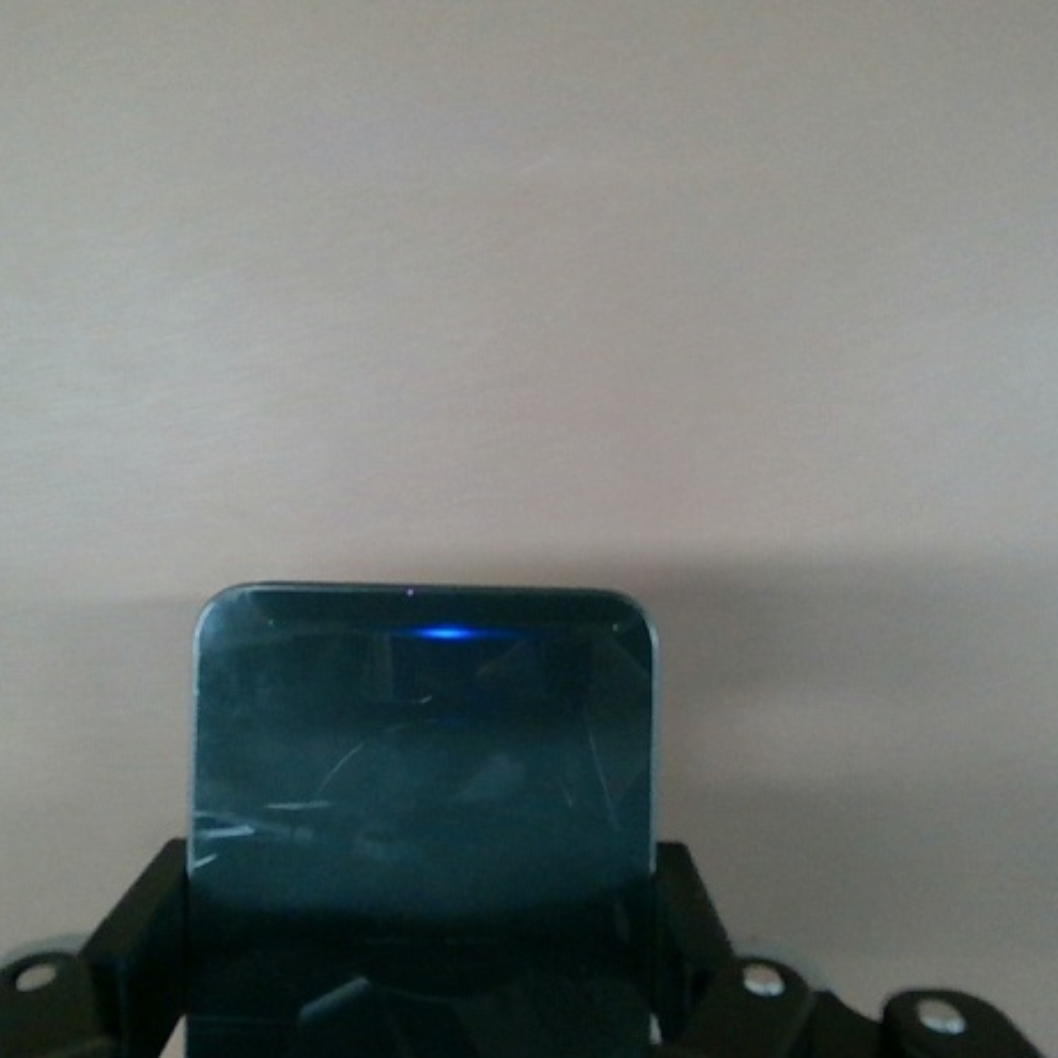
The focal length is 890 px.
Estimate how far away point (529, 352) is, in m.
0.20
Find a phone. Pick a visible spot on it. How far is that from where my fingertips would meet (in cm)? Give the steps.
Where the fingertips would meet: pixel (433, 877), depth ≈ 16.4 cm
Phone: pixel (423, 786), depth ≈ 14.2 cm
Ahead = object depth - fingertip depth = 14.2 - 16.4 = -2.2 cm
Right of the fingertips ≈ 0.0 cm
Down from the fingertips ≈ -2.3 cm
Total distance = √(ahead² + right² + down²) = √((-2.2)² + 0.0² + (-2.3)²) = 3.2 cm
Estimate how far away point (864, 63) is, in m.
0.20
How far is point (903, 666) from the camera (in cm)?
20.8
